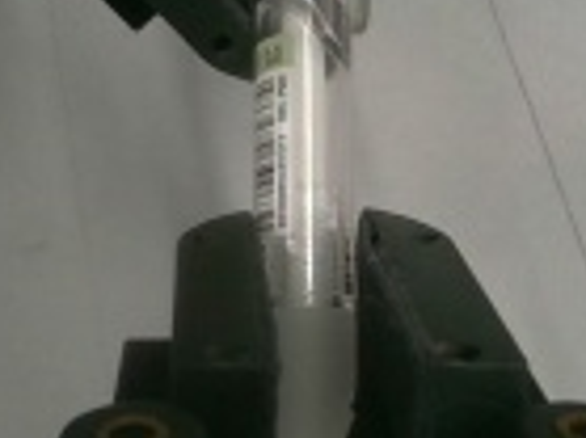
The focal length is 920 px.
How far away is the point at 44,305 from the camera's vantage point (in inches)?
6.95

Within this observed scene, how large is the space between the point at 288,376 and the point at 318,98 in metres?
0.028

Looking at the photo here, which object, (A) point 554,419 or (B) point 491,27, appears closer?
(A) point 554,419

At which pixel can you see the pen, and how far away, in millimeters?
(293, 136), 85 millimeters

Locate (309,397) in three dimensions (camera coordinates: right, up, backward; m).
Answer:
(0.002, -0.018, -0.092)

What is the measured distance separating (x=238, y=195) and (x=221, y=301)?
10.2 centimetres

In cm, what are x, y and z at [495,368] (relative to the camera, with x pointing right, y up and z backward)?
(1.6, -1.2, -7.4)

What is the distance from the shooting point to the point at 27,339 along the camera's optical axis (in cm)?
17.4

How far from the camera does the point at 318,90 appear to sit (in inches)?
3.34

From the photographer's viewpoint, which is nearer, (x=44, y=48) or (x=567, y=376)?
(x=567, y=376)

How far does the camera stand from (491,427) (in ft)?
0.242

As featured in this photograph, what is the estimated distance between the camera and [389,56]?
192 mm

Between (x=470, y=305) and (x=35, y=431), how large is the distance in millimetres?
110

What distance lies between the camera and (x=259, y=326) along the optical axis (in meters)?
0.078

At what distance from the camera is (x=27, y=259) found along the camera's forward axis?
18.0 centimetres

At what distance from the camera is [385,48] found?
19.3 centimetres

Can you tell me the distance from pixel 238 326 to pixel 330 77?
2.5cm

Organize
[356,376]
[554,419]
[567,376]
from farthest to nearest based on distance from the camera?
[567,376] > [356,376] > [554,419]
